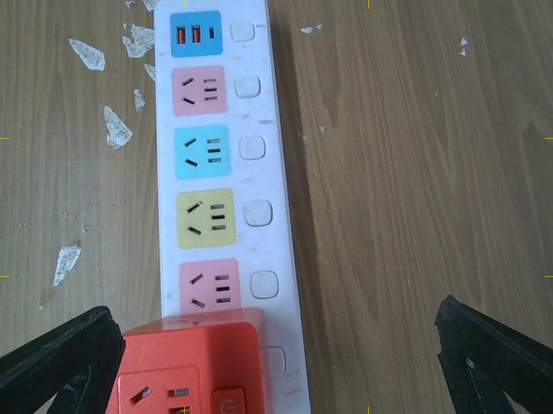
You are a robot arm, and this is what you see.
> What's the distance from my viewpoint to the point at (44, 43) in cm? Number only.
25.3
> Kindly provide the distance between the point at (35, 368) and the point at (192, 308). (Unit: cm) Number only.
12.9
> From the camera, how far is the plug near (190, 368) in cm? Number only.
12.8
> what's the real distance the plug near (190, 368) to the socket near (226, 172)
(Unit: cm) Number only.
11.4
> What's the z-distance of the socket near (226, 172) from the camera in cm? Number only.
20.6
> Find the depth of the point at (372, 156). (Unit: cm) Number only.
24.3
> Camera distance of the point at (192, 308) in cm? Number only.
18.9
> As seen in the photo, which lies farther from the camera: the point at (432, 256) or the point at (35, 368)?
point at (432, 256)
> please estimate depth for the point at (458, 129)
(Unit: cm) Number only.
24.9
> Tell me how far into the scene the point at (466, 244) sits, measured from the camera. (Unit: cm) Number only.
23.2
